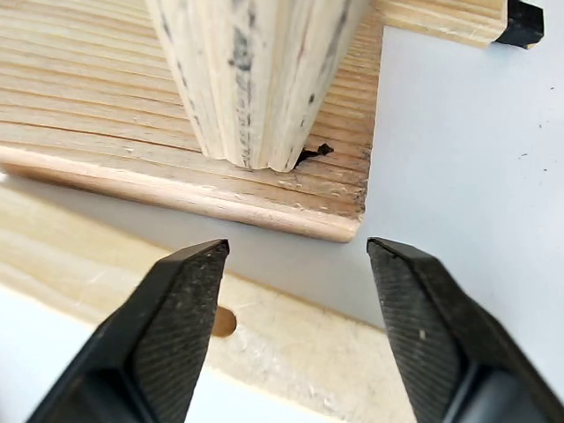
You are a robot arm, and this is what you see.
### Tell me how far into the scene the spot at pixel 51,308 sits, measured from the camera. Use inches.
~4.4 inches

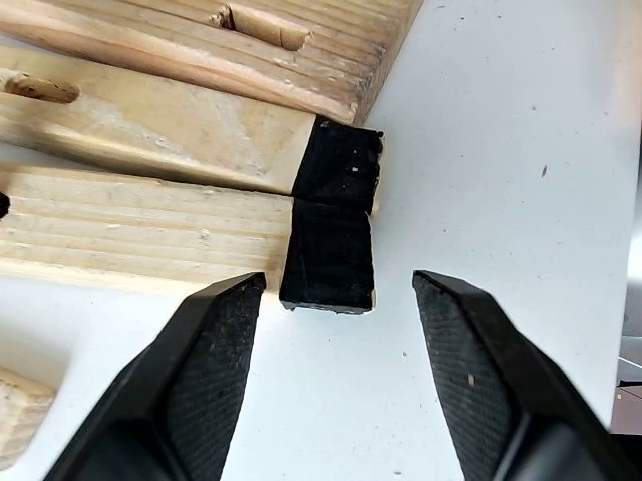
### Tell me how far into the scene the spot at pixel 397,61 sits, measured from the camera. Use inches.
~6.6 inches

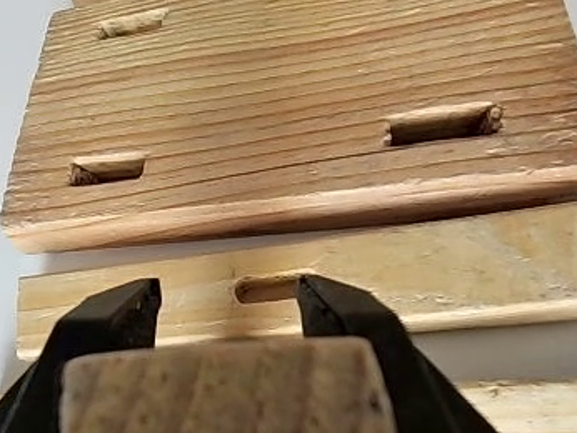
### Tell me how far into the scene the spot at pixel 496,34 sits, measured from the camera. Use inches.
~7.5 inches

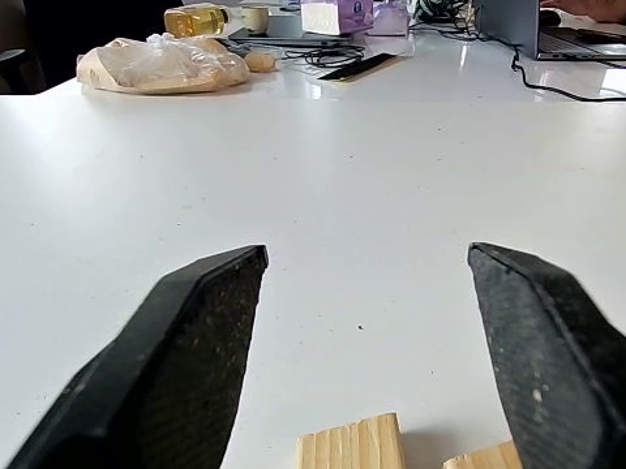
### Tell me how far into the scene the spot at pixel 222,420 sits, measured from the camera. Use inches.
~3.0 inches

